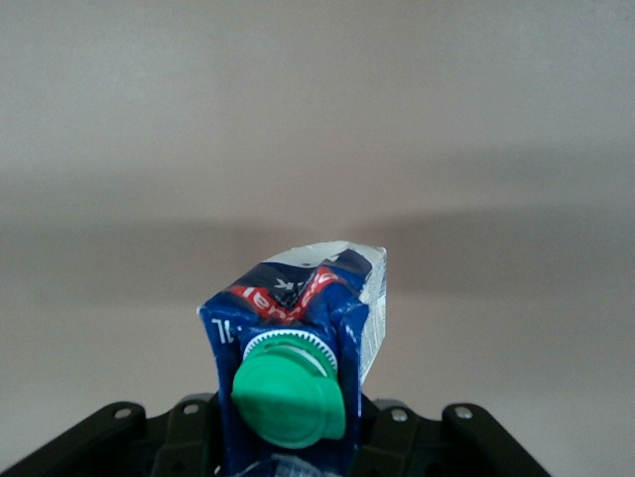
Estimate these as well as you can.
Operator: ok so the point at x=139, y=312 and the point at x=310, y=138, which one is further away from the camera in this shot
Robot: The point at x=139, y=312
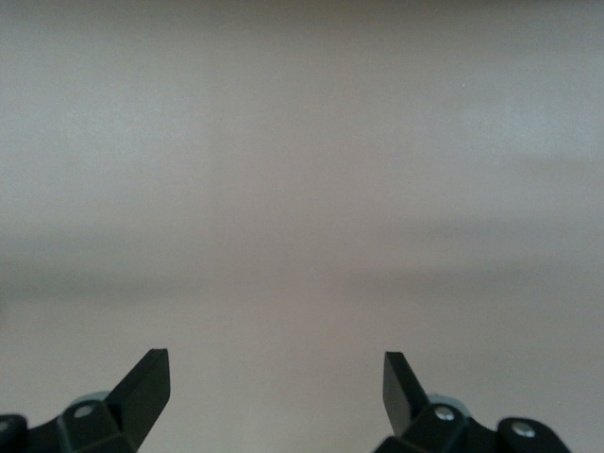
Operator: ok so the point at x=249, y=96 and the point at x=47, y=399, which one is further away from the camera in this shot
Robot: The point at x=47, y=399
